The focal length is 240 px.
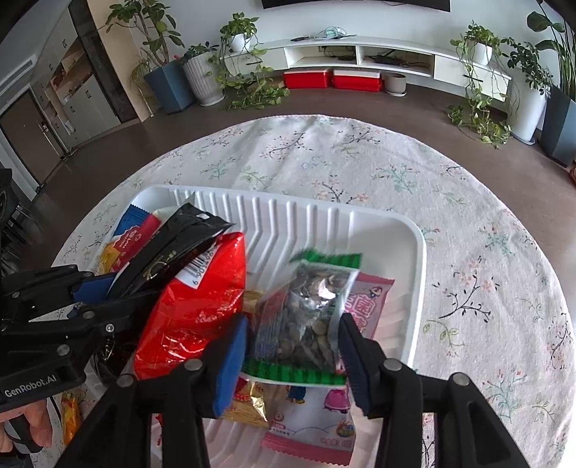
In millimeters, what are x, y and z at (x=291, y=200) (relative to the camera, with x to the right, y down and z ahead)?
(2, -23, 167)

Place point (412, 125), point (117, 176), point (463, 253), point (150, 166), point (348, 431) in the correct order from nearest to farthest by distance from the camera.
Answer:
point (348, 431), point (463, 253), point (150, 166), point (412, 125), point (117, 176)

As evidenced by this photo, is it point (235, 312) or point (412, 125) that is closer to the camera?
point (235, 312)

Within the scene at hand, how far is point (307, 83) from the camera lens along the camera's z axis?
62.93 inches

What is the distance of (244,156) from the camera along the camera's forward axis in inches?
11.13

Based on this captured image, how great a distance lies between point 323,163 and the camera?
0.24 meters

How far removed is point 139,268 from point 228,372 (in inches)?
3.64

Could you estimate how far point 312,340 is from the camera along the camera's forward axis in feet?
0.32

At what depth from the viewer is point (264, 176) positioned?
0.806 feet

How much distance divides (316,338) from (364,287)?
0.05 m

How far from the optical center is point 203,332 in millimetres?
107

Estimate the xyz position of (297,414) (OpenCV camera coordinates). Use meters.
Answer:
(0.004, 0.092, 0.098)

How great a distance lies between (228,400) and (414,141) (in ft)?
0.97

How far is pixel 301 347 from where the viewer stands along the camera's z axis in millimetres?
96

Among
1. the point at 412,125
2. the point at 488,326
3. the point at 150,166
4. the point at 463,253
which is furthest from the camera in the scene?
the point at 412,125

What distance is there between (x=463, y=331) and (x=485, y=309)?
1.02 inches

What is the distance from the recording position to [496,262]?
5.27 inches

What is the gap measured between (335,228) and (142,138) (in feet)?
7.58

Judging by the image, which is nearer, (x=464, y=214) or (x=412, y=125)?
(x=464, y=214)

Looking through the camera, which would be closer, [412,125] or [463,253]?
[463,253]

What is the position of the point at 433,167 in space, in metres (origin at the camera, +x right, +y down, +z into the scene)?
(0.147, -0.072, 0.208)

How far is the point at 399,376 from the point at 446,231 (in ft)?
0.47

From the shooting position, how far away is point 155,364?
8.8 centimetres
